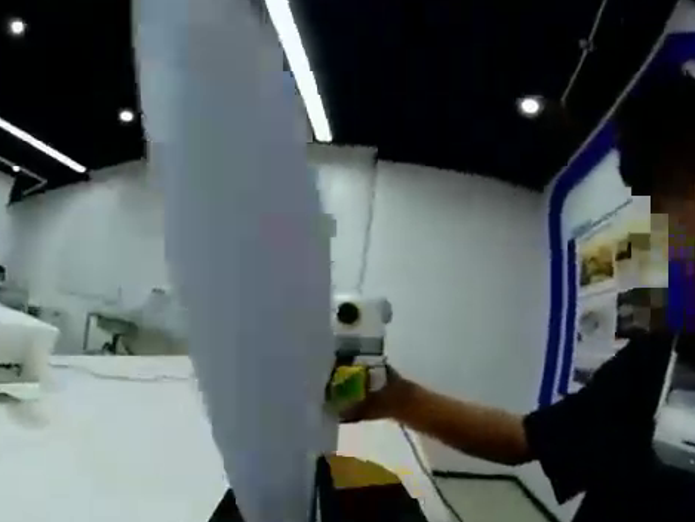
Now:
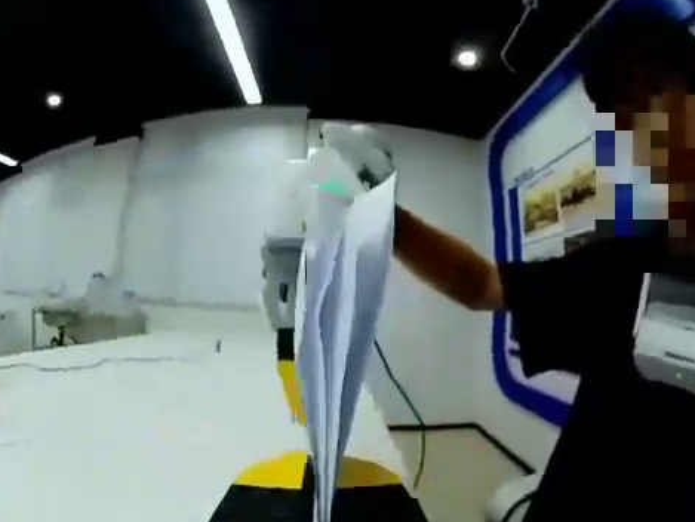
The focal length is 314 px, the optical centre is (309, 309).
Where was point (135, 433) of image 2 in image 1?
[192, 453]
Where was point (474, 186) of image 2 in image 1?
[534, 236]
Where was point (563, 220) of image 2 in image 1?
[618, 275]
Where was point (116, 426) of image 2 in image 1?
[173, 443]
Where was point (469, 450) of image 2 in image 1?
[507, 503]
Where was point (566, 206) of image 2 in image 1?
[621, 261]
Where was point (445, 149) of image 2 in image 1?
[507, 197]
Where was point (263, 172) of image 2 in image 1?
[330, 210]
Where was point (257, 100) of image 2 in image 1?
[326, 137]
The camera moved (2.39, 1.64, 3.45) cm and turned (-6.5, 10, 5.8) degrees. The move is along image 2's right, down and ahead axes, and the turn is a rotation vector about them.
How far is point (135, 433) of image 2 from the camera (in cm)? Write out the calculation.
Same point in image 1: (192, 453)
Lens distortion: too large to triangulate
Depth by eye ~ 42.9 cm
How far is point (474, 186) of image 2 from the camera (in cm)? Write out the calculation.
Same point in image 1: (534, 236)
Lens distortion: too large to triangulate
Depth by eye ~ 216.1 cm
